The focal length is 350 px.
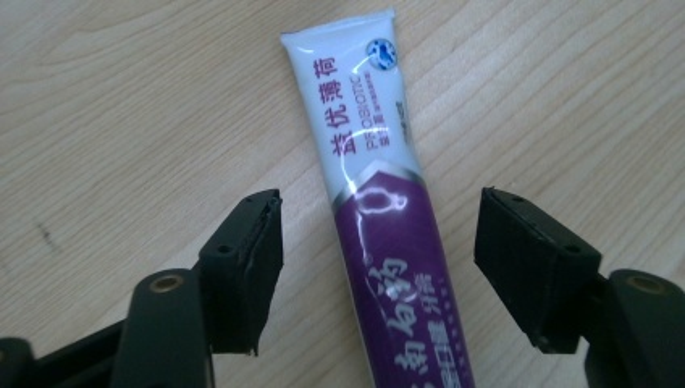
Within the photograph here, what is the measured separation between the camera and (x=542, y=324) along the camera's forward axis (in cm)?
7.3

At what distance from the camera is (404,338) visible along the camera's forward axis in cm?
11.1

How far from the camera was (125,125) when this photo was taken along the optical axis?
0.15 metres

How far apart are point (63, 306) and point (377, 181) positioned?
13.7 cm

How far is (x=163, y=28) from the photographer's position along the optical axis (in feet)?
0.50

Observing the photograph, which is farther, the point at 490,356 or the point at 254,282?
the point at 490,356

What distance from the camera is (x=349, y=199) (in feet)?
0.40

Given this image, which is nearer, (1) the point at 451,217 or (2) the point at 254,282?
(2) the point at 254,282

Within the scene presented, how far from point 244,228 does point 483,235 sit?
0.06 meters

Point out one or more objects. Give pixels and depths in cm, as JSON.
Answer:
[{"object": "tube", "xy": [380, 219], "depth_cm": 11.8}]

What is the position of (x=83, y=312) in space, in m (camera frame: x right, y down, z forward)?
(-0.105, 0.048, 0.141)

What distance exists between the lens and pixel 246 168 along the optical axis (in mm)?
143

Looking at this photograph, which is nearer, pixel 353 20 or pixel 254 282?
pixel 254 282

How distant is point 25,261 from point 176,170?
2.90 inches

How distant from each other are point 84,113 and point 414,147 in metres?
0.14

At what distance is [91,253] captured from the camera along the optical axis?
0.14 meters

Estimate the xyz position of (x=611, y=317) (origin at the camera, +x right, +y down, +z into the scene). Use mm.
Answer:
(47, 21, 60)

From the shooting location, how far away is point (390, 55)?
0.434ft
